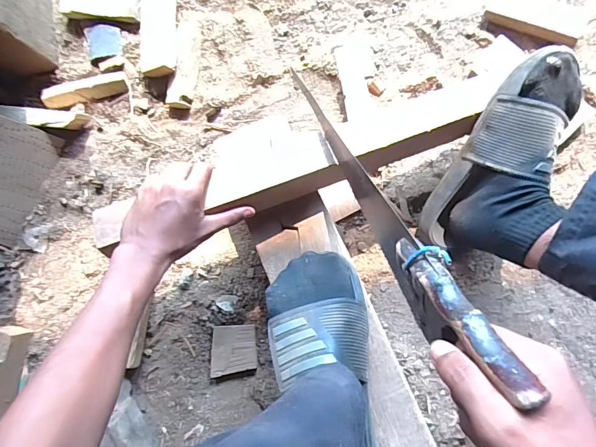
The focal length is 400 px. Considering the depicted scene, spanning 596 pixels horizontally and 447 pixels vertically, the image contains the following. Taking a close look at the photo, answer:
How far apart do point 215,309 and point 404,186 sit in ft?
1.05

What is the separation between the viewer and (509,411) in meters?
0.20

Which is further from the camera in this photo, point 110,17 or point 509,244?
point 110,17

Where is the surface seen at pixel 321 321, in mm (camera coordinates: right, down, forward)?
(24, 101, 413)

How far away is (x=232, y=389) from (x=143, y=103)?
447 millimetres

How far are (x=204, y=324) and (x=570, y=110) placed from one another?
20.85 inches

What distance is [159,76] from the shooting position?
0.60 m

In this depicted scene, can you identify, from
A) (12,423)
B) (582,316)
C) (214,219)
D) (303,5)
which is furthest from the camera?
(303,5)

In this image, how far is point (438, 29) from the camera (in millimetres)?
581

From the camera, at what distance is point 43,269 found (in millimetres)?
618

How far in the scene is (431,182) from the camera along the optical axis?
1.844 feet

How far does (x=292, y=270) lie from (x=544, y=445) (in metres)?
0.29

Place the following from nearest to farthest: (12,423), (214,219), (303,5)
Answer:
(12,423) < (214,219) < (303,5)

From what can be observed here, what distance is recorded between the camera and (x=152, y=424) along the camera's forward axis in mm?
571

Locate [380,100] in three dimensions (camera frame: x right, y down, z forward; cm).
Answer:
(12.0, -17.8, 58.1)

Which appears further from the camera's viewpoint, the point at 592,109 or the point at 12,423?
the point at 592,109

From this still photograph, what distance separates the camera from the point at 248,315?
22.48 inches

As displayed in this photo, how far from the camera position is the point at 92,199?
60.6 centimetres

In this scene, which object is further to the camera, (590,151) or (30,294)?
(30,294)

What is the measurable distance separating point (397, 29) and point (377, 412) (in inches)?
20.66

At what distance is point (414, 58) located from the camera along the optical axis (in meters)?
0.59

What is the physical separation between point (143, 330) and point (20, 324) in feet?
0.63

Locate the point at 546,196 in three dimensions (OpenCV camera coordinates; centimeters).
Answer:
(26.6, -2.8, 42.9)
